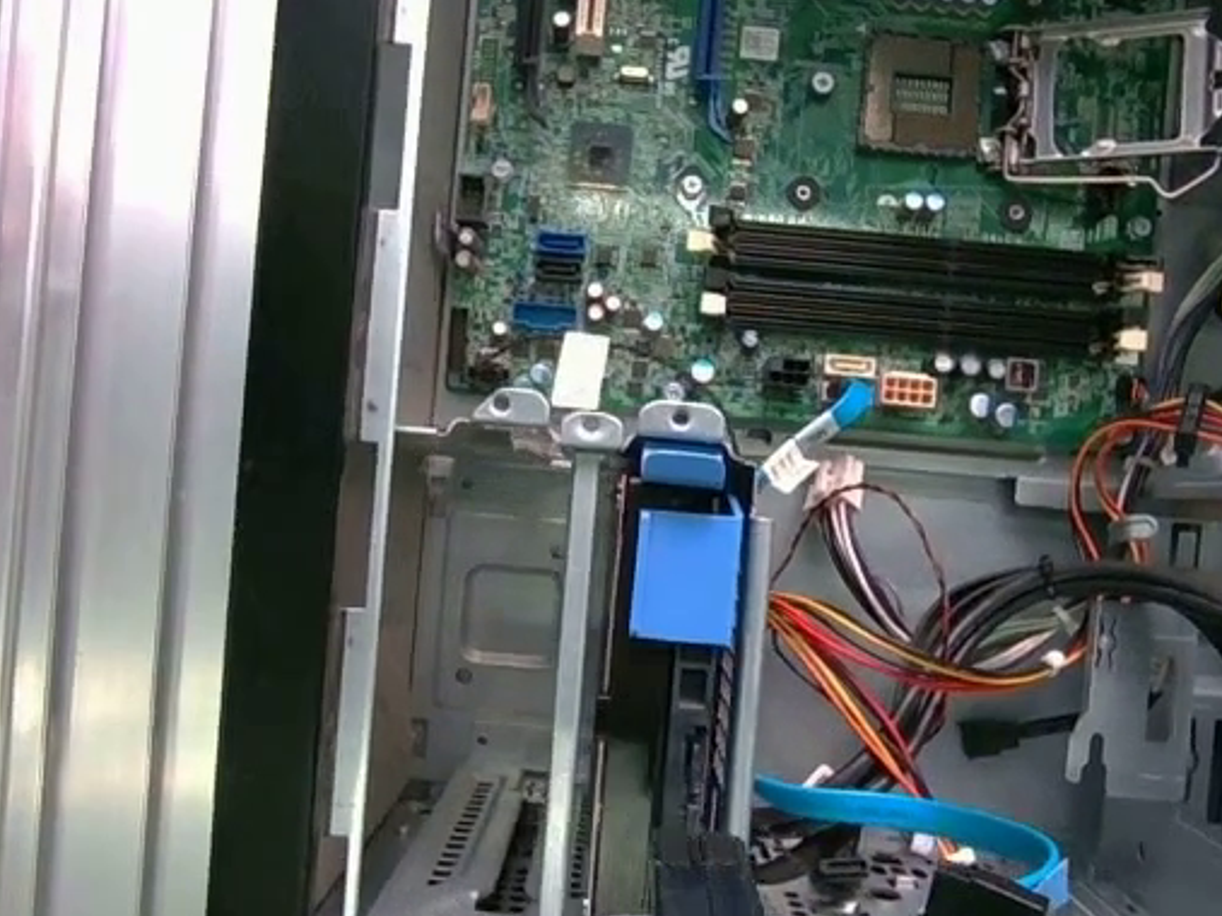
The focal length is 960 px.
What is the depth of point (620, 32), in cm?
32.9
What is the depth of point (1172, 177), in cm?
31.9
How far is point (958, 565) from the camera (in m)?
0.344
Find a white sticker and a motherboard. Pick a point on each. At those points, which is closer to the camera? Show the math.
White sticker: pixel (584, 355), depth: about 27.4 cm
Motherboard: pixel (799, 157), depth: about 33.0 cm
Depths: 27.4 < 33.0
Closer: white sticker
